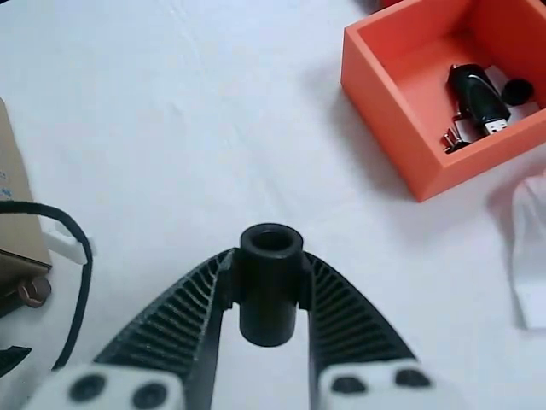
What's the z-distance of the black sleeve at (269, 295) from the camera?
Somewhere near 130 millimetres.
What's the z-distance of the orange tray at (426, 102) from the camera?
Somewhere near 255 millimetres.
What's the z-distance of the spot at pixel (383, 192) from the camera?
Somewhere near 238 millimetres.
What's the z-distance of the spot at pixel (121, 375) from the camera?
Somewhere near 76 millimetres.
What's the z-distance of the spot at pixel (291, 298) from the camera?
Somewhere near 133 millimetres.
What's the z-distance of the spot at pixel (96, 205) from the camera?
Somewhere near 257 millimetres.
